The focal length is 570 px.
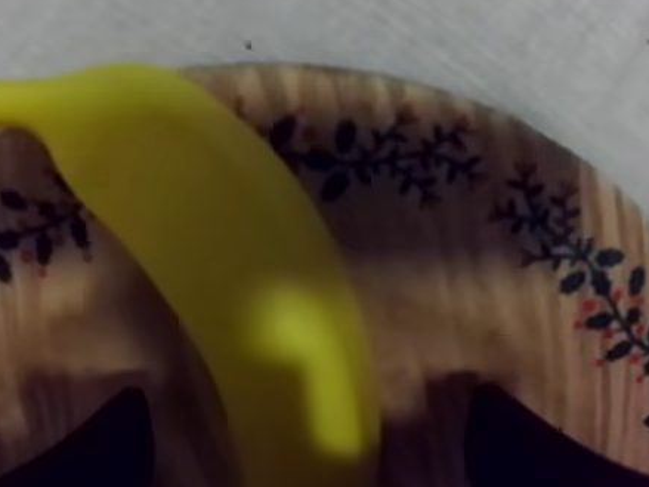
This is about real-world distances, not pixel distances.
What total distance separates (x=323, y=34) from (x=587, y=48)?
0.07 m

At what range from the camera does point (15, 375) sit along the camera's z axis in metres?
0.14

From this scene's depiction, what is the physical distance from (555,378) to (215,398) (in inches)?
3.52

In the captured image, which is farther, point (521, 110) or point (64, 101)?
point (521, 110)

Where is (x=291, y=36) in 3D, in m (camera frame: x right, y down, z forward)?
(-0.008, -0.054, 0.141)

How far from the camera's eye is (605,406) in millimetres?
141

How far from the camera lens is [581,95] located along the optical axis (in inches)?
5.66

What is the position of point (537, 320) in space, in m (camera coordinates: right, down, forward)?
(0.054, 0.020, 0.138)

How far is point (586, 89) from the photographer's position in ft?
0.47

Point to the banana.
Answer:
[203, 253]

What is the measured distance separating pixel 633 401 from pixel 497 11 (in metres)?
0.12

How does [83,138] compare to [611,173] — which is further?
[611,173]

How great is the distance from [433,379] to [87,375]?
9.0 centimetres

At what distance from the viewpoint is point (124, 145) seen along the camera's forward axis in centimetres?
10.8

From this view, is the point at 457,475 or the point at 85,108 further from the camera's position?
the point at 457,475

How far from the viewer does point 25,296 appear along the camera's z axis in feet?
0.44

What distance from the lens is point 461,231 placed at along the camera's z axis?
0.14 m

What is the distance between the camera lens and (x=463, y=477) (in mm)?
147
